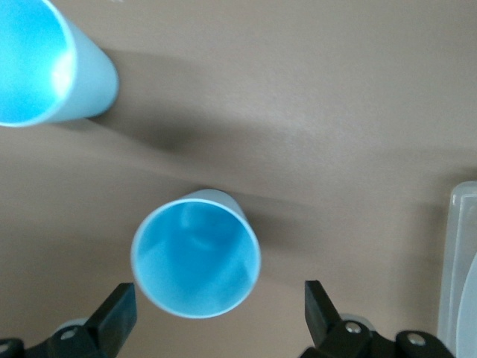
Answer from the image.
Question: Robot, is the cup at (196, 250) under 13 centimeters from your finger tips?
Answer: Yes.

